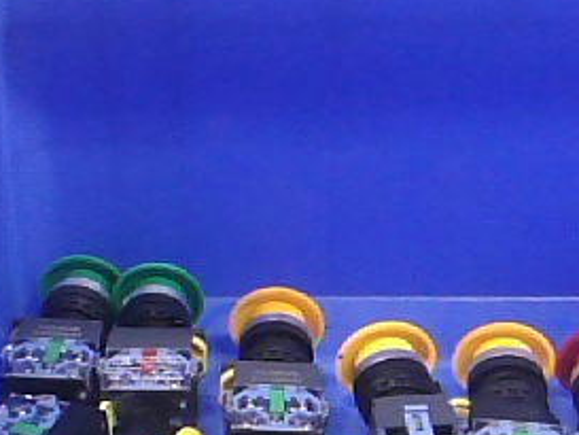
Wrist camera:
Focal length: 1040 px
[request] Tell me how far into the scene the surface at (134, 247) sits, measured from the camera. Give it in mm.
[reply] 450 mm
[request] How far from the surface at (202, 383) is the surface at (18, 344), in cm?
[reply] 7.2 cm
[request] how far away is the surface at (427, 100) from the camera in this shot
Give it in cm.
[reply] 42.2 cm
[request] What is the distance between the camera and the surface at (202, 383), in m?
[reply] 0.407 m
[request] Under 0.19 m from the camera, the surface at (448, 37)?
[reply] no
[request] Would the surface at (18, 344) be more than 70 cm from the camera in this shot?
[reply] no
